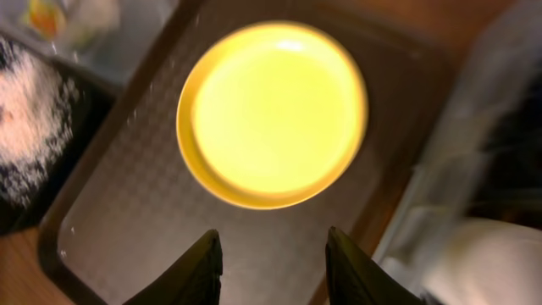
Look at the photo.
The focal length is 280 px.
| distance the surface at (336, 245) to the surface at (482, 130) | 14.1 cm |
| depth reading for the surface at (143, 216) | 29.5 cm |
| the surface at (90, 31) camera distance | 31.9 cm |
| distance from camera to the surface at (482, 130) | 16.2 cm |
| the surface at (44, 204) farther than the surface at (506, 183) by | 8.0 cm |
